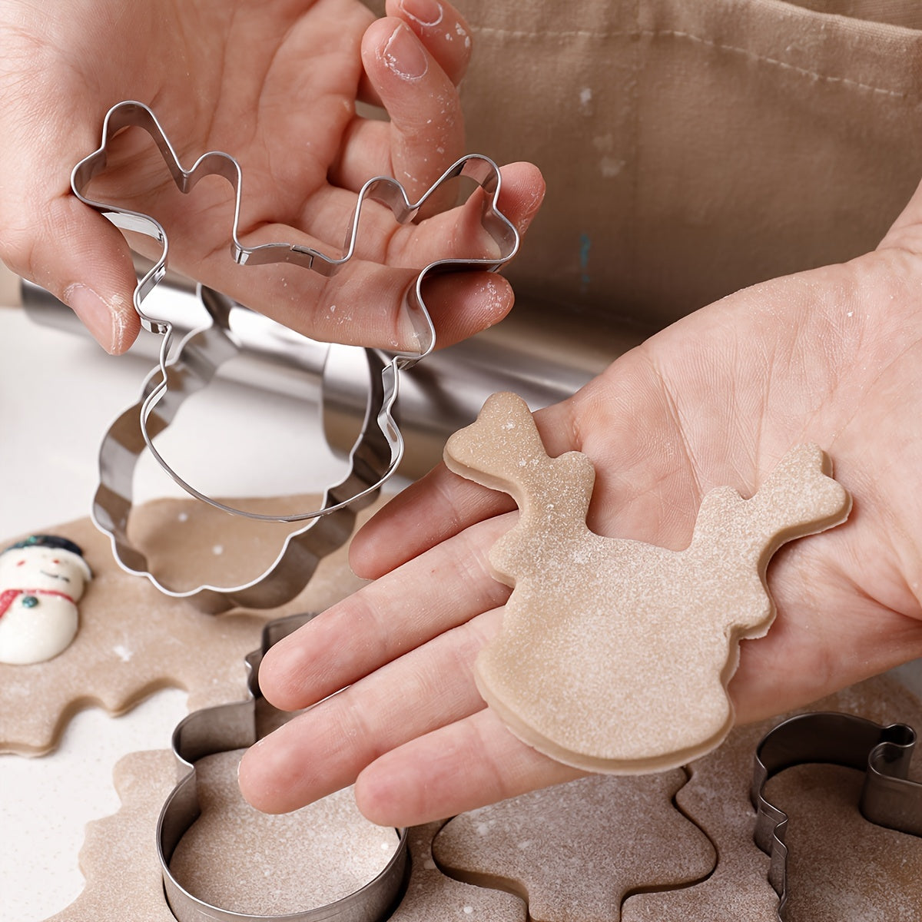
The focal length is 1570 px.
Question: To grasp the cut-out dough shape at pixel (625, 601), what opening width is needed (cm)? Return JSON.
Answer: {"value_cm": 8.0}

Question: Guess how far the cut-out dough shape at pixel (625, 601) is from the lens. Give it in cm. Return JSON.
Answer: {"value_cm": 32.3}

